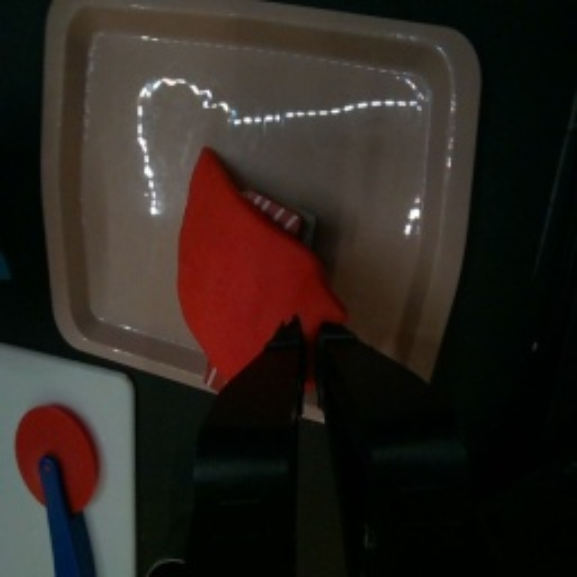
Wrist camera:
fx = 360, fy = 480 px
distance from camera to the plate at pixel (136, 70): 18.1 cm
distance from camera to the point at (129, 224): 19.5 cm
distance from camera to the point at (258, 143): 17.3 cm
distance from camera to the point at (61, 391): 22.3 cm
